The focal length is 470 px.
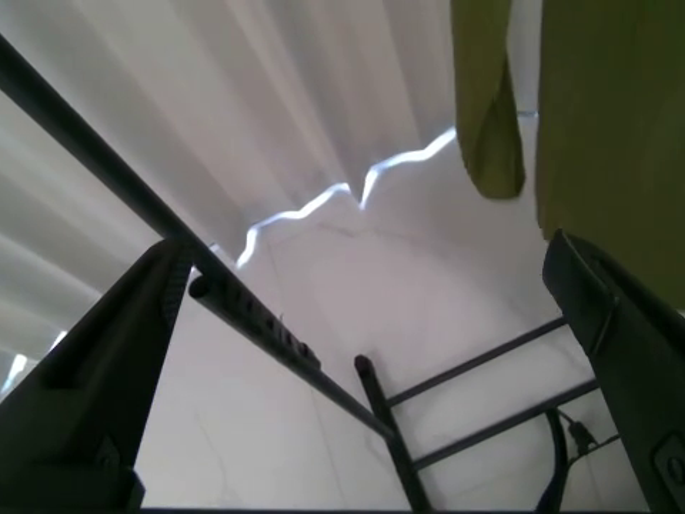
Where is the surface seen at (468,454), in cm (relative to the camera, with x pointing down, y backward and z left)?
(40.1, -94.1, -25.5)

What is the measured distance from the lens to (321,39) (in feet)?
3.316

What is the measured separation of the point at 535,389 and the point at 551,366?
2.36 inches

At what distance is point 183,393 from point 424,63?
3.442 ft

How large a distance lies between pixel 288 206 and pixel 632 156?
1.003 meters

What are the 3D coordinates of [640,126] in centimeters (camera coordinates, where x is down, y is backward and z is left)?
(-12.9, -46.4, -29.4)

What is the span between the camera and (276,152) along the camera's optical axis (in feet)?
3.954

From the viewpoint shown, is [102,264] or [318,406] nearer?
[318,406]

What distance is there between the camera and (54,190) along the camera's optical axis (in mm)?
1070

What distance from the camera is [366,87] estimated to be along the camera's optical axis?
1162 mm

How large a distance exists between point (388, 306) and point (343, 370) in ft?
0.640

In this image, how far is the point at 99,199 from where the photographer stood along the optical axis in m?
1.124

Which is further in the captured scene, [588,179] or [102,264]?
[102,264]

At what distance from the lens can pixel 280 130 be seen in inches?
45.57

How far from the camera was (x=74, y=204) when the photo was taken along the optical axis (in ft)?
3.689

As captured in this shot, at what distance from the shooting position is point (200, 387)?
3.961ft

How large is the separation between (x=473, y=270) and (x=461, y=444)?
1.345ft

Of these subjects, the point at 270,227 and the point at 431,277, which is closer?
the point at 431,277

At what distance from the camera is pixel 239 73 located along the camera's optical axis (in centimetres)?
100.1

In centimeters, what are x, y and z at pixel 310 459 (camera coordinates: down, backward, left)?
(45.2, -103.1, 7.2)

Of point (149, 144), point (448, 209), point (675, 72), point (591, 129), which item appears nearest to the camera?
point (675, 72)

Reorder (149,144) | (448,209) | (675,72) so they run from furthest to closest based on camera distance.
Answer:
(448,209)
(149,144)
(675,72)

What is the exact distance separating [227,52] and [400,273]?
0.657 metres
